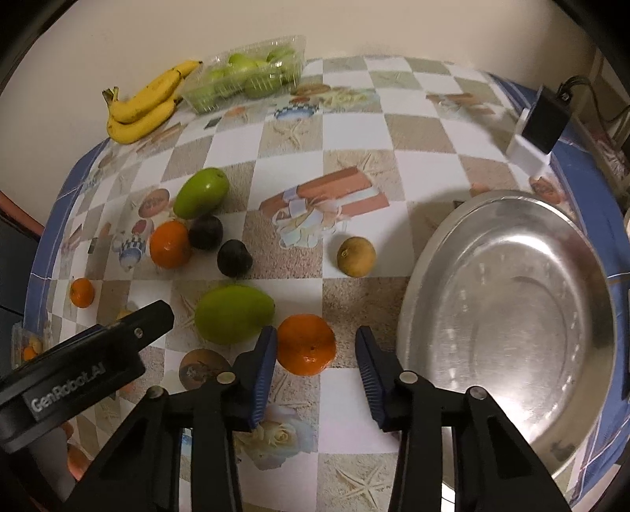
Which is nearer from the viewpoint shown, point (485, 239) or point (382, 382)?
point (382, 382)

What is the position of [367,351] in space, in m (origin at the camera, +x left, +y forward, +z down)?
(-0.023, 0.097, 0.034)

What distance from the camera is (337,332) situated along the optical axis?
0.506 ft

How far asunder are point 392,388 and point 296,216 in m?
0.146

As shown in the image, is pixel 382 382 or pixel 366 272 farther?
pixel 366 272

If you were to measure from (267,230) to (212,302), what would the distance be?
2.92 inches

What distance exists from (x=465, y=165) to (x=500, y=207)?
70 mm

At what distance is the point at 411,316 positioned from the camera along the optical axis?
4.69 inches

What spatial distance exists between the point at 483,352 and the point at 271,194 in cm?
20.8

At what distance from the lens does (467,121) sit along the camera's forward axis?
0.198 m

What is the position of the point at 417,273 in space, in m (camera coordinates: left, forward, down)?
(-0.058, 0.126, 0.002)

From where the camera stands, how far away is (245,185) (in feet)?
0.680

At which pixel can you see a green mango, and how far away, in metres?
(233, 313), 0.138 metres

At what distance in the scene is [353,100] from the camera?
0.745 ft

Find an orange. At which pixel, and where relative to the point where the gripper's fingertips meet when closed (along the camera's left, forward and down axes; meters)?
[306, 344], offset (0.005, -0.003, 0.003)

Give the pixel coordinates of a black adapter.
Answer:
(545, 118)

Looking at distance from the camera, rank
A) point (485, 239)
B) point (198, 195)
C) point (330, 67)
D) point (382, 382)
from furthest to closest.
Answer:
1. point (330, 67)
2. point (198, 195)
3. point (485, 239)
4. point (382, 382)

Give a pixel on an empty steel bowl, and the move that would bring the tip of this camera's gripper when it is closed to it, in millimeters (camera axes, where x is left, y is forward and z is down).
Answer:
(512, 315), offset (-147, 4, -3)

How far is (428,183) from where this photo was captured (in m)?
0.178

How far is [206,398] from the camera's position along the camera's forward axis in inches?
2.57

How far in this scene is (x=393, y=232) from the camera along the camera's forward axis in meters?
0.169
